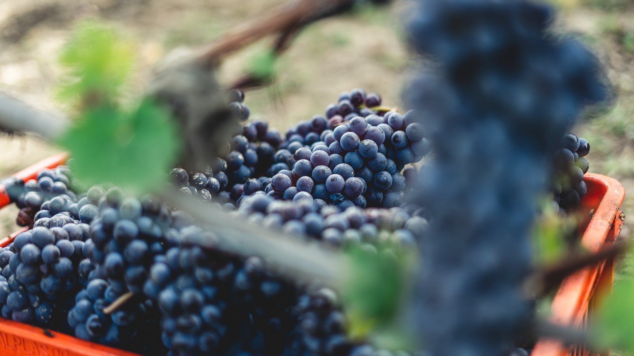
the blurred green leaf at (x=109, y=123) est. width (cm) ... 5.1
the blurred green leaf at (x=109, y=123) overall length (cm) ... 8.8
